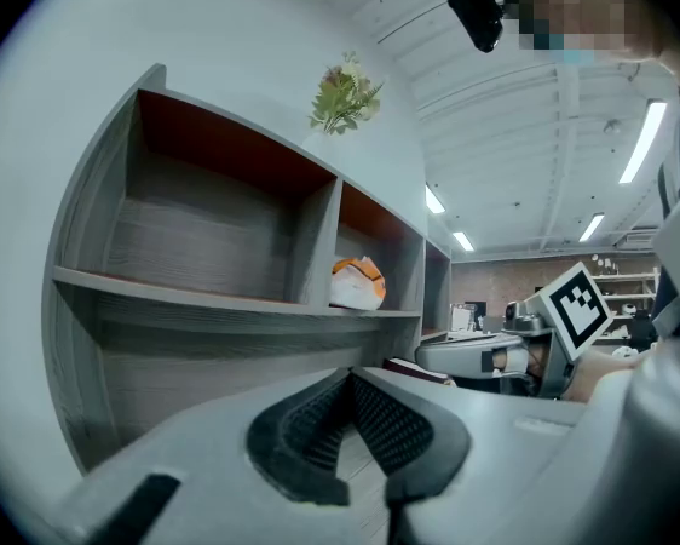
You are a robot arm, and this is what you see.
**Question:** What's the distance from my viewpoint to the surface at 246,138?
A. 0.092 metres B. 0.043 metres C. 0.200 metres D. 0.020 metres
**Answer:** C. 0.200 metres

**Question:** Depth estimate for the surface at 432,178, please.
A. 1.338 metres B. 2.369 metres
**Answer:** B. 2.369 metres

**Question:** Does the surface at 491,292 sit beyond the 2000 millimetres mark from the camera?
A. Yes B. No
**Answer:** A. Yes

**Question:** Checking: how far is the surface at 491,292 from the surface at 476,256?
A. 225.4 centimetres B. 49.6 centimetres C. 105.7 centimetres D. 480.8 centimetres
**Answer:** C. 105.7 centimetres

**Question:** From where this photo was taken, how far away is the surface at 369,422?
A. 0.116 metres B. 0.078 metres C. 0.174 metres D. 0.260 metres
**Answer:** B. 0.078 metres

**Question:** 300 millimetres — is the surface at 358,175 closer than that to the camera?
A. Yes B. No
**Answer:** B. No

